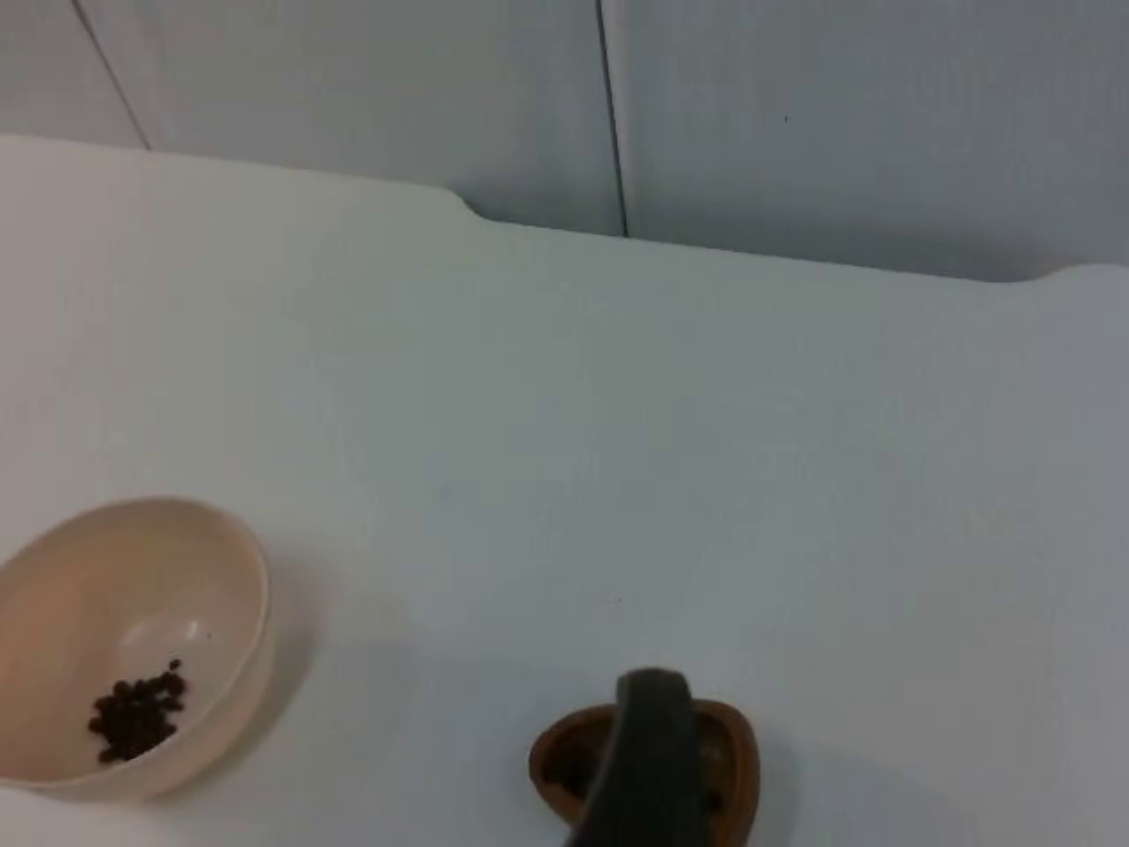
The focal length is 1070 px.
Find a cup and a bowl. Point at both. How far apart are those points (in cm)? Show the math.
Cup: pixel (722, 764), depth ≈ 44.1 cm
Bowl: pixel (133, 637), depth ≈ 53.6 cm
Offset in the image plane ≈ 28.0 cm
Depth offset = 53.6 − 44.1 = 9.5 cm
Total distance = √(offset in the image plane² + depth offset²) = √(28.0² + 9.5²) = 29.6 cm
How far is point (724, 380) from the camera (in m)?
0.607
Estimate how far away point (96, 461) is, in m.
0.634
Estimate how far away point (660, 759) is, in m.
0.095
